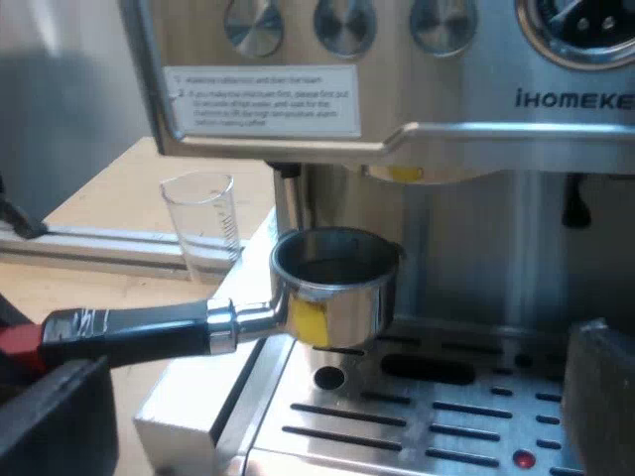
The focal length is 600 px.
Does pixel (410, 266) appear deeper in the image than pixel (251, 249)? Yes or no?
no
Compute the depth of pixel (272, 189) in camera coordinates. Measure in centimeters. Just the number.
65.4
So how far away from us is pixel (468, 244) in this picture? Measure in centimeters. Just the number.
35.2
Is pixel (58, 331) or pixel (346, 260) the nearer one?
pixel (58, 331)
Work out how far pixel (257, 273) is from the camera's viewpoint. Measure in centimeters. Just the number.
45.8
